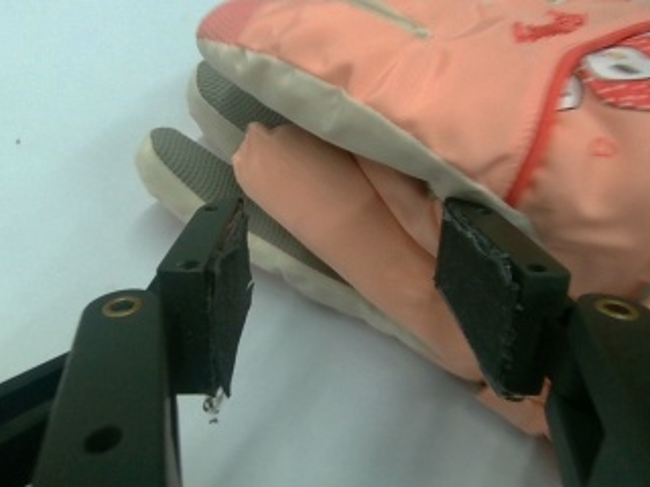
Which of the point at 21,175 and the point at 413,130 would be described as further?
the point at 21,175

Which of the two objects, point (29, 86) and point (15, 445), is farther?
point (29, 86)

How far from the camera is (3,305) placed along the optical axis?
0.504 ft

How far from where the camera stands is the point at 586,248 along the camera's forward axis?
9.4cm

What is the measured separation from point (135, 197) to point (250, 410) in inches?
3.87

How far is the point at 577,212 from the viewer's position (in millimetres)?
95

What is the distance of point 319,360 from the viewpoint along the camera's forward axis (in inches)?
6.37

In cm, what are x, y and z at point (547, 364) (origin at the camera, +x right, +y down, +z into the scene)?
(4.1, 2.2, 8.1)

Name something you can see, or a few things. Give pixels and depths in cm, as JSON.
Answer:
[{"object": "top glove", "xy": [453, 72], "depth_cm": 11.8}]

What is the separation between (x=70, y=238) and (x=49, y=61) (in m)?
0.10

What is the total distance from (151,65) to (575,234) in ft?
0.66

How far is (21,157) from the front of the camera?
0.598ft

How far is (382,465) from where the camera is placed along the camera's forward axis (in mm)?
149

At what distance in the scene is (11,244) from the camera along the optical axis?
0.16 m

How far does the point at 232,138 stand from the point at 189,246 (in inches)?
3.34

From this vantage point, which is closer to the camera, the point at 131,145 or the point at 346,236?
the point at 346,236

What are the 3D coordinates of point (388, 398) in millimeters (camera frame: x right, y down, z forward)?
(23, 56, 159)

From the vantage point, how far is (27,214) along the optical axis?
17.1cm
